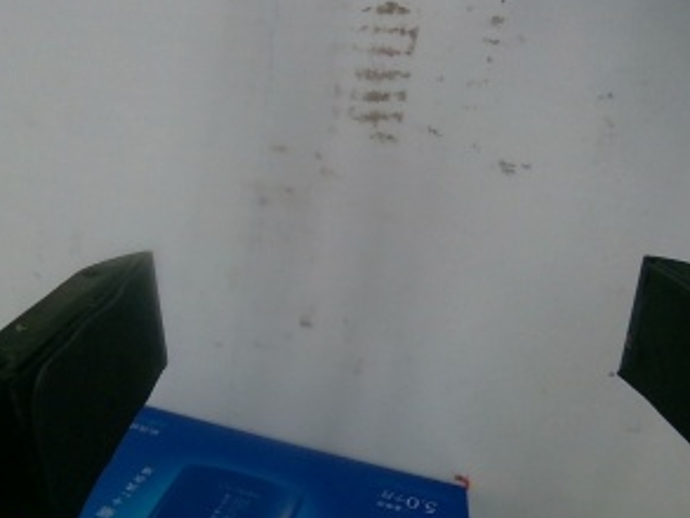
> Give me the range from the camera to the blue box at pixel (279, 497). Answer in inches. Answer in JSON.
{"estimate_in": 10.5}
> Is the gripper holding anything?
No, the gripper is open and nothing is clasped in it.
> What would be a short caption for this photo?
Blue printed package on a stained white surface
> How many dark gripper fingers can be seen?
Two gripper fingers can be seen.
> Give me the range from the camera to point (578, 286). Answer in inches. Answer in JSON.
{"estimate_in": 10.8}
